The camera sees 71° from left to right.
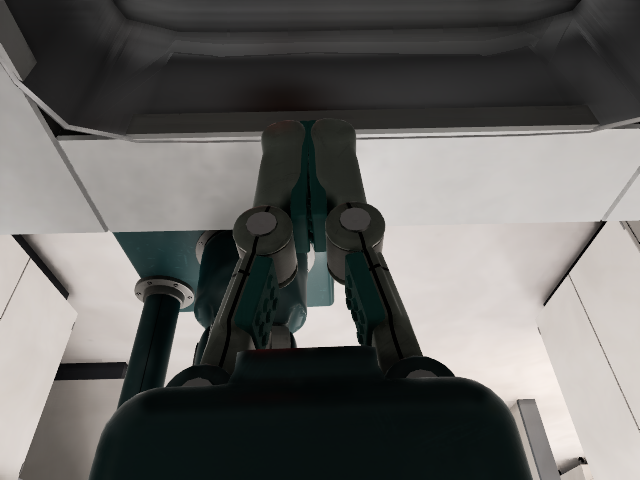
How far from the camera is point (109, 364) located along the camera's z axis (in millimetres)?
2823

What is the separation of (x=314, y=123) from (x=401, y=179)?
32.9 cm

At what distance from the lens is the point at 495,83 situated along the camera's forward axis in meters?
0.445

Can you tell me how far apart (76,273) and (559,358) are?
7.543 ft

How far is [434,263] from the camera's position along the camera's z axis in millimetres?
2084

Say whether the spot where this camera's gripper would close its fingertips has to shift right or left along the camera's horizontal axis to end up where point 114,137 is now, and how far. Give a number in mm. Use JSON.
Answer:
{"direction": "left", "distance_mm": 176}

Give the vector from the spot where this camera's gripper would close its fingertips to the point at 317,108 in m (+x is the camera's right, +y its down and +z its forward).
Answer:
(0.000, -0.105, 0.303)

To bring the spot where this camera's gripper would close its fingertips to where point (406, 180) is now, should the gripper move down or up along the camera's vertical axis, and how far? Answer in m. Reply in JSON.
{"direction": "up", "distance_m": 0.039}

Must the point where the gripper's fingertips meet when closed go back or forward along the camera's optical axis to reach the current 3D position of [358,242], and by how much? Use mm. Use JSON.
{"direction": "back", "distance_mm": 27}

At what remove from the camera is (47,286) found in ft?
6.232

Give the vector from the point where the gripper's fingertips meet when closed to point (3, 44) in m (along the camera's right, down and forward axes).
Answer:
(-0.230, -0.124, 0.210)

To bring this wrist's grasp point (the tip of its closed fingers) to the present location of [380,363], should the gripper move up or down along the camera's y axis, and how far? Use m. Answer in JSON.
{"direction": "down", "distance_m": 0.041}

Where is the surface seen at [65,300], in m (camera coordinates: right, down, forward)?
(-1.156, 0.275, 2.033)

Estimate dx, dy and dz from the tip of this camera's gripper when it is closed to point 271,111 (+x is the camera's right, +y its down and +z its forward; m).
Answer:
(-0.043, -0.101, 0.300)

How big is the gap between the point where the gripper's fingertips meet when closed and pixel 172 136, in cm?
30.9

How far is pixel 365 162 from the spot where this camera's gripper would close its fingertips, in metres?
0.307

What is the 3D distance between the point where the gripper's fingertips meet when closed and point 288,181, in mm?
17

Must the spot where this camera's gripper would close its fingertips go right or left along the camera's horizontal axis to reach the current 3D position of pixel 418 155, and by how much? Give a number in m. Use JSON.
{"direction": "right", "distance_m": 0.093}

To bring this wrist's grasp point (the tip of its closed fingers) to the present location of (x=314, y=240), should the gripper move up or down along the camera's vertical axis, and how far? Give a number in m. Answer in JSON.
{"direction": "down", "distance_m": 0.019}

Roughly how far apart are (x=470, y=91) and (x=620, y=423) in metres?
1.806
